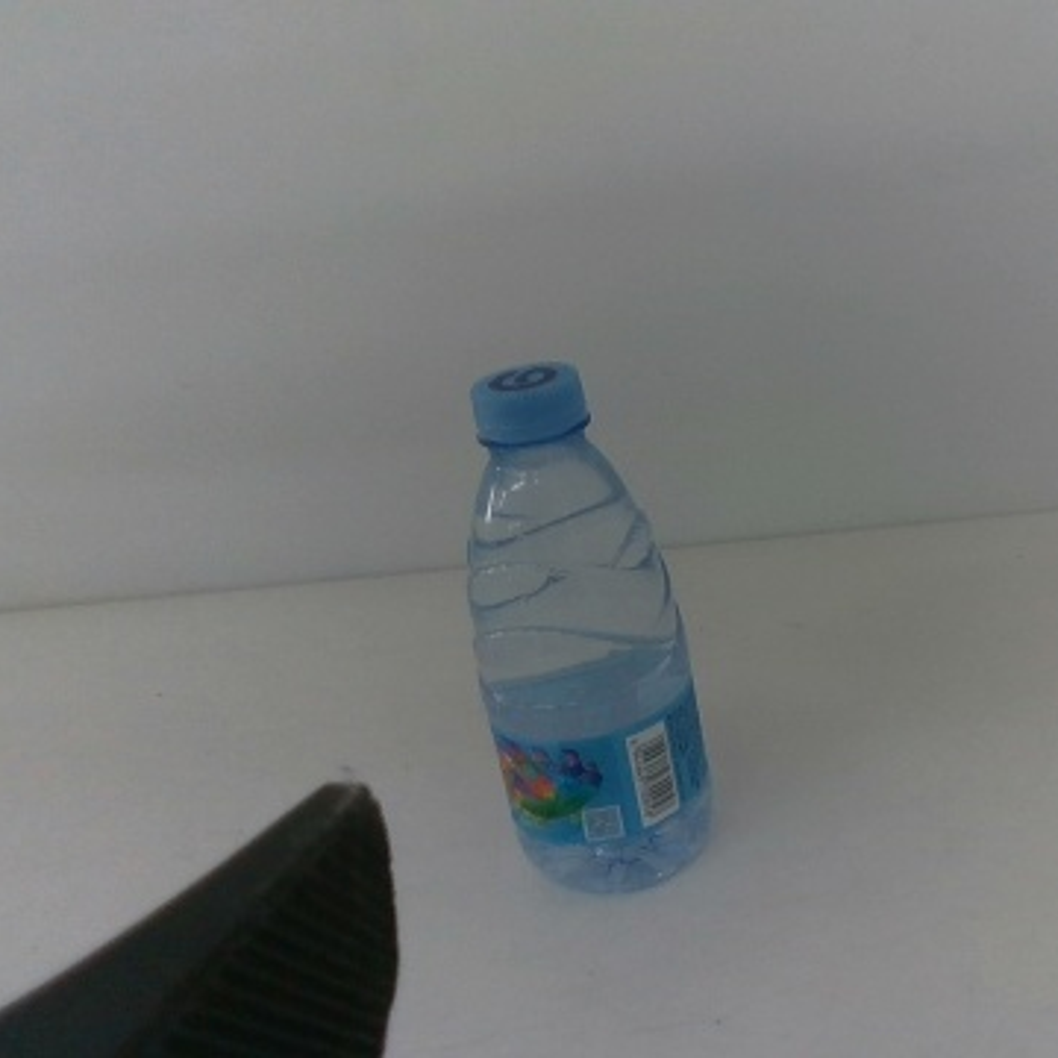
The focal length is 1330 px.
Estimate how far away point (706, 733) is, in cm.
49.5
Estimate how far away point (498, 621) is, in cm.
38.6
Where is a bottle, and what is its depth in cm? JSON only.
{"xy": [586, 677], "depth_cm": 38.7}
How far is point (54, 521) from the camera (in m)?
0.70
